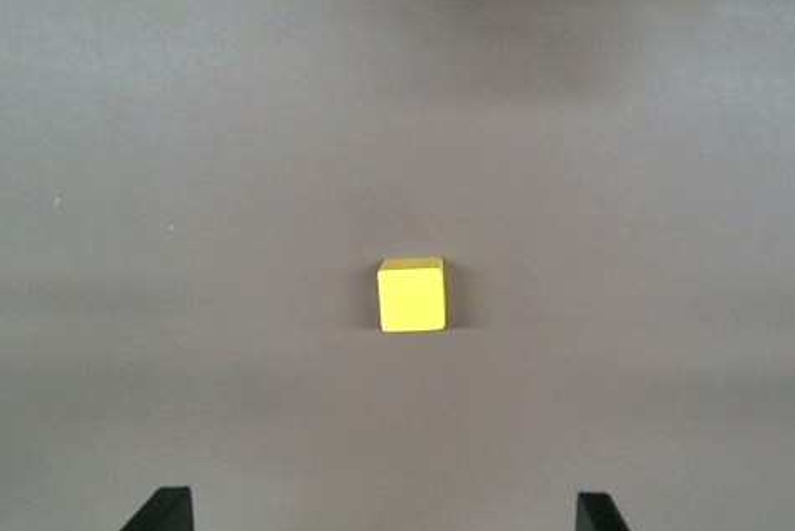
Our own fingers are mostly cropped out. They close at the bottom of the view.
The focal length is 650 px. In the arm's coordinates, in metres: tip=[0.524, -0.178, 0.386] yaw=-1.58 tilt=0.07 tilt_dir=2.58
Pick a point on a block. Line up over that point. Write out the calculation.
Block: at (411, 297)
Spot straight below the gripper: (432, 268)
Error right in the image ≈ -0.016 m
Error up in the image ≈ -0.021 m
Image right, in the arm's axes = (cos(yaw), sin(yaw)) = (cos(-1.58), sin(-1.58)) = (-0.009, -1.000)
Image up, in the arm's axes = (-sin(yaw), cos(yaw)) = (1.000, -0.009)
Move = error right × image right + error up × image up = -0.016 × (-0.009, -1.000) + (-0.021) × (1.000, -0.009) = (-0.021, 0.016) m
Goal = tip + move = (0.524, -0.178) + (-0.021, 0.016) = (0.503, -0.162) m
Distance to move = √((-0.021)² + 0.016²) = 0.026 m
Lined up before the move (within 0.02 m)? 0.026 ≥ 0.02, so no
